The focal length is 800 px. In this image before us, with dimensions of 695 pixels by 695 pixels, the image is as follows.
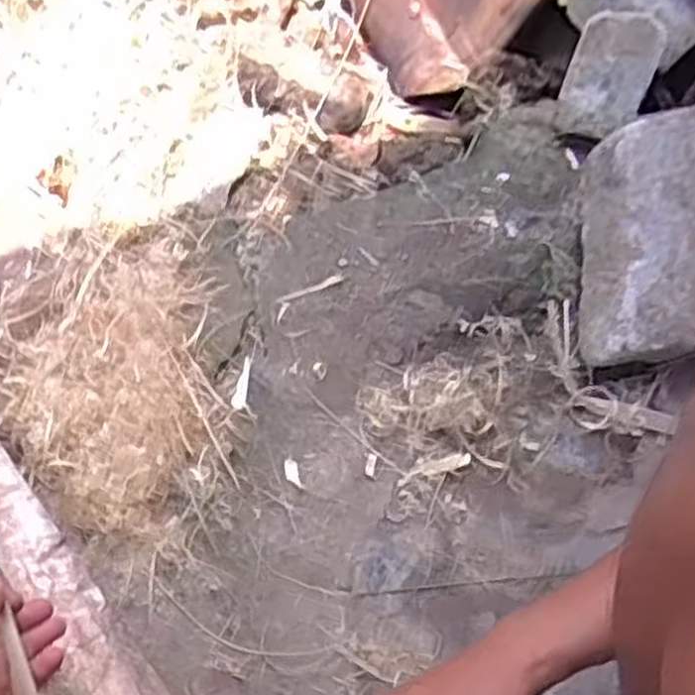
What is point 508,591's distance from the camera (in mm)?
682

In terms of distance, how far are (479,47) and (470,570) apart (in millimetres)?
588

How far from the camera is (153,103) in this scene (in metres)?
0.962

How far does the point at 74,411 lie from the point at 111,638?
0.231 metres

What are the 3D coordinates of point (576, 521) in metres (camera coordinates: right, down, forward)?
(0.199, 0.161, 0.734)

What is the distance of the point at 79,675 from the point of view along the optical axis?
0.524 metres

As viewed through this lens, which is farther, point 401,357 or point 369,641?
point 401,357

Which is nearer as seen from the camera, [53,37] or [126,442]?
[126,442]

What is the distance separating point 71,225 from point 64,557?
395mm

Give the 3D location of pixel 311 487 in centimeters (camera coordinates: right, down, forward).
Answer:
(-3.4, 12.9, 71.1)

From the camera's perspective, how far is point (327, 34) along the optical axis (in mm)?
1061

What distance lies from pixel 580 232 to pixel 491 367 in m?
0.146

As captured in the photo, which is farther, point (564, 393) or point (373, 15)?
point (373, 15)

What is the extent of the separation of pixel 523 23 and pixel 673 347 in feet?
1.322

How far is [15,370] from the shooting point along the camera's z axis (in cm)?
72.6

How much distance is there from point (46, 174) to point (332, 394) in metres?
0.402

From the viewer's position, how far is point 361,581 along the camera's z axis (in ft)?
2.190

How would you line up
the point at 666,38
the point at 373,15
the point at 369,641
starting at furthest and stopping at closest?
1. the point at 373,15
2. the point at 666,38
3. the point at 369,641

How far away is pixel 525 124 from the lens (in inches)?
37.12

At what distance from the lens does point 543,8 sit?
97.2 cm

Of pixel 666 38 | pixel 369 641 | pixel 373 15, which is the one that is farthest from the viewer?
pixel 373 15

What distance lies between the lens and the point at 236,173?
0.918m

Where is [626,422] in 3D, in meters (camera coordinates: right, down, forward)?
(0.243, 0.079, 0.772)
